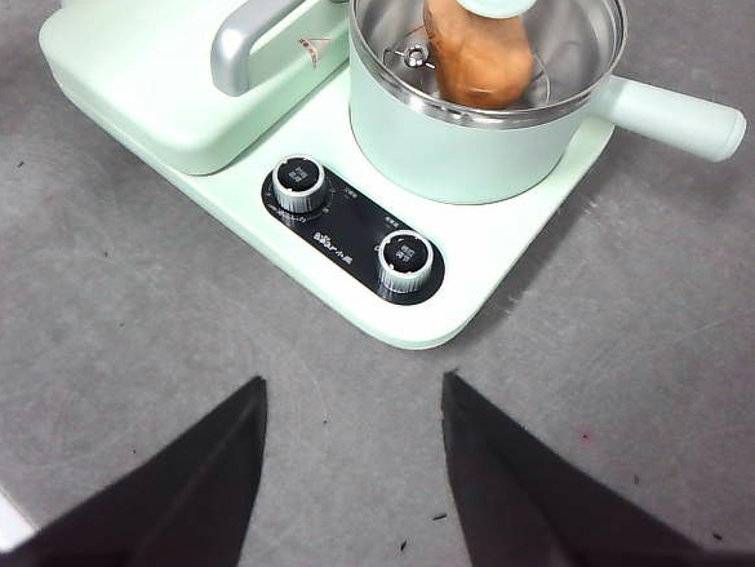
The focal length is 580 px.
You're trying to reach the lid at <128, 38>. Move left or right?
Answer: Left.
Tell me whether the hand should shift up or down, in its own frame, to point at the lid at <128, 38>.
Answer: Up.
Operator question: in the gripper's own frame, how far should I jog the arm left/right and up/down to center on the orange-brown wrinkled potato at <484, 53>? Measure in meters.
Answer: 0.08 m right and 0.06 m up.
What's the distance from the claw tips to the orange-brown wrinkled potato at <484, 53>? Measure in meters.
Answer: 0.27 m.
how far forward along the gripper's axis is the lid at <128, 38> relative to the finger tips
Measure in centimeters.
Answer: 32 cm.
